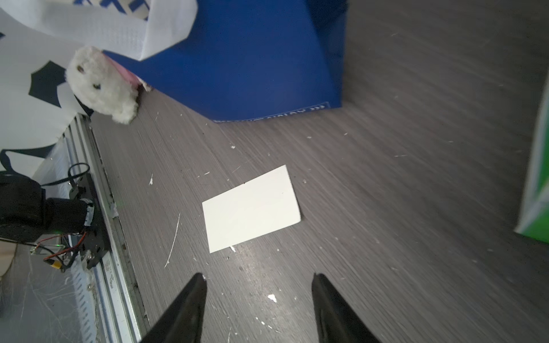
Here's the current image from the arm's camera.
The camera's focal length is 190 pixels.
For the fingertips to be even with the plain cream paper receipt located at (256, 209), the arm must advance 14 centimeters.
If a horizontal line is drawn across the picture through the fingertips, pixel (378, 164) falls above it.
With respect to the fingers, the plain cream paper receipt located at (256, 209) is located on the left.
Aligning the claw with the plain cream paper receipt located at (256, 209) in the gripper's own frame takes 1 centimeter to the left and 6 centimeters down.
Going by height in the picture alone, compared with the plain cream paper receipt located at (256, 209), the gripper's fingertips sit lower.
